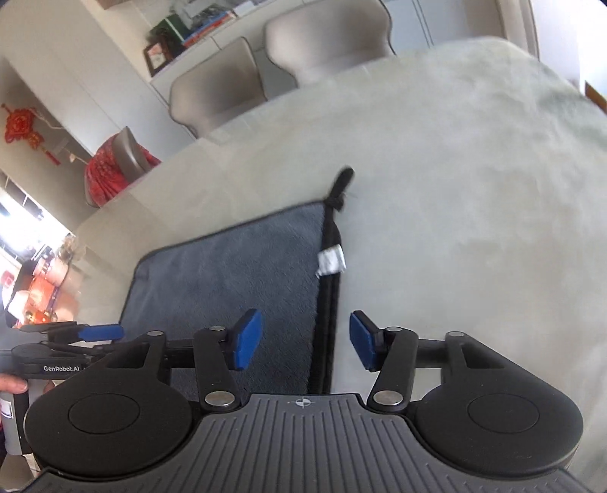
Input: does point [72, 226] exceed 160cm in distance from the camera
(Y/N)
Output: Y
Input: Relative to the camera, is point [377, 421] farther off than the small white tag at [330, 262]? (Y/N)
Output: N
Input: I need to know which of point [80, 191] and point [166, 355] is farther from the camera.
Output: point [80, 191]
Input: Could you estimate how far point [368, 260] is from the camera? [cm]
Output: 20.6
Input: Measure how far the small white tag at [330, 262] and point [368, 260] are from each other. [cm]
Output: 2.9
